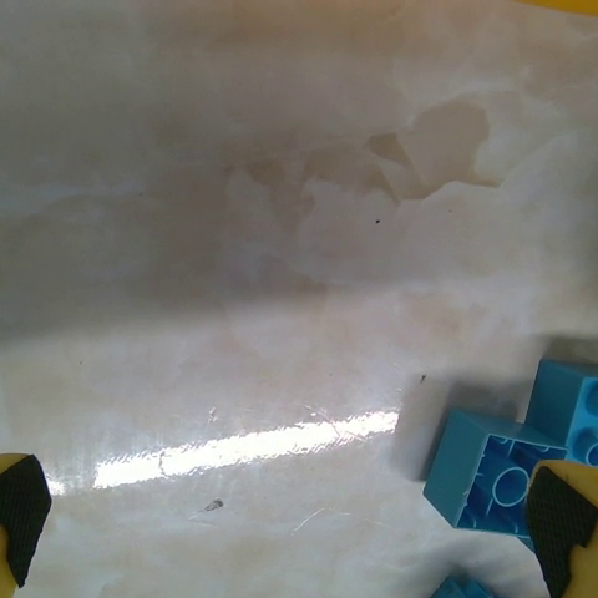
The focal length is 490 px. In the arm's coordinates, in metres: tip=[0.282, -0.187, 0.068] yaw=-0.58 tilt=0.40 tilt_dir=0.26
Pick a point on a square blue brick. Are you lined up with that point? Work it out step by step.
Square blue brick: at (597, 410)
Spot straight below the gripper: (234, 388)
Error right in the picture ≈ 0.109 m
Error up in the picture ≈ -0.008 m
Picture right, in the arm's axes = (cos(yaw), sin(yaw)) = (cos(-0.58), sin(-0.58)) = (0.836, -0.548)
Picture up, in the arm's axes = (-sin(yaw), cos(yaw)) = (0.548, 0.836)
Move = error right * picture right + error up * picture up = 0.109 * (0.836, -0.548) + (-0.008) * (0.548, 0.836) = (0.087, -0.066) m
Target = tip + move = (0.282, -0.187) + (0.087, -0.066) = (0.369, -0.253) m
Length of the move = sqrt(0.087^2 + (-0.066)^2) = 0.109 m
Lined up (within 0.02 m)? 0.109 >= 0.02, so no
